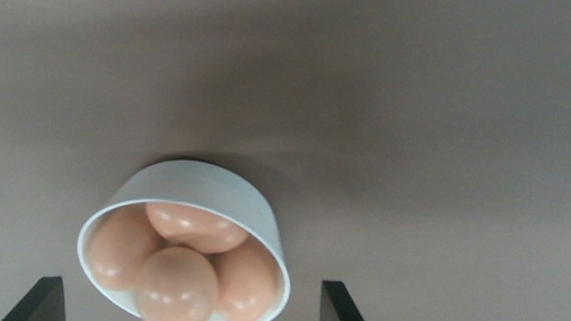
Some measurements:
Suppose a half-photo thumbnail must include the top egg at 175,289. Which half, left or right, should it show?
Left
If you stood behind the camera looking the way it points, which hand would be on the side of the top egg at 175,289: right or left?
Left
